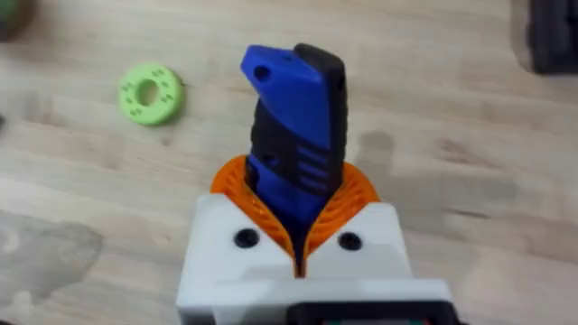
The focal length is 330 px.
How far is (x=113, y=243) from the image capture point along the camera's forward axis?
0.464 meters

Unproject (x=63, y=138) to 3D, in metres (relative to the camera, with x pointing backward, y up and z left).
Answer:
(-0.501, 0.029, 0.349)

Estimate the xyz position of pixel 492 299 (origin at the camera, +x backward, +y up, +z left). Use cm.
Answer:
(-38.9, -16.7, -23.6)

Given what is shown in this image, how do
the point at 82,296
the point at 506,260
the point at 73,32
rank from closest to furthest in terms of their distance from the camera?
the point at 506,260 < the point at 82,296 < the point at 73,32

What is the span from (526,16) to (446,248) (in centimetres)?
32.7

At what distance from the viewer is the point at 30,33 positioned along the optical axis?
21.12 inches

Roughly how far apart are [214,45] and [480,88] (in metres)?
0.376

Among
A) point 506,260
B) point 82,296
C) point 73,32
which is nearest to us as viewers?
point 506,260

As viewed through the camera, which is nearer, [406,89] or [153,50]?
[406,89]

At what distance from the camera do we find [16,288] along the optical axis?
1.549 feet

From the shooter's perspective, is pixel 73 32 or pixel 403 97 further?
pixel 73 32

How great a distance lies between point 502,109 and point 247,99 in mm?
341

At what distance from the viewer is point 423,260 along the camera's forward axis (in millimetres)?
407

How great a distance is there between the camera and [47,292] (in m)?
0.465

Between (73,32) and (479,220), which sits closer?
(479,220)

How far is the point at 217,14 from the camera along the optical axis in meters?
0.500

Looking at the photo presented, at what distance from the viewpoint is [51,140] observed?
0.504 m

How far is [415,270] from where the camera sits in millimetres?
407

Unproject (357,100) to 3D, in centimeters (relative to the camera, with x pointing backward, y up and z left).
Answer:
(-45.3, 7.9, -8.8)

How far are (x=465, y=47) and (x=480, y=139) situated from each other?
0.420 feet

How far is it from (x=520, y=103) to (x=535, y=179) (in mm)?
99

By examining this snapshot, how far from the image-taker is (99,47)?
0.517 meters

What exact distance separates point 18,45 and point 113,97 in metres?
0.200
